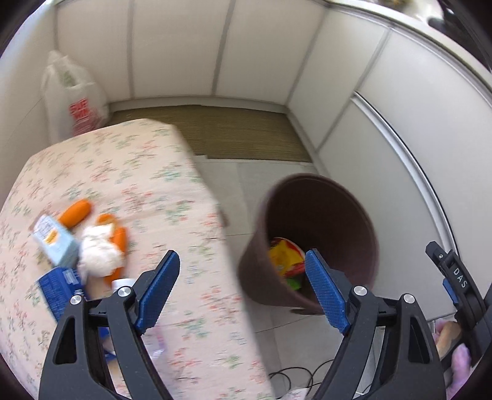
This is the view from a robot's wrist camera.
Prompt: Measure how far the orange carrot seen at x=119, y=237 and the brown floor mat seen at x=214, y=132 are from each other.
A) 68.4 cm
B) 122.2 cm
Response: A)

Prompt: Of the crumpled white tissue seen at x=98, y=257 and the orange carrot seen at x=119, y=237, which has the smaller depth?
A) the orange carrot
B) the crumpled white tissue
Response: B)

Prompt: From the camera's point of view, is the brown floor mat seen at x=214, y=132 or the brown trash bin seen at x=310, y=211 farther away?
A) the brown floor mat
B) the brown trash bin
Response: A)

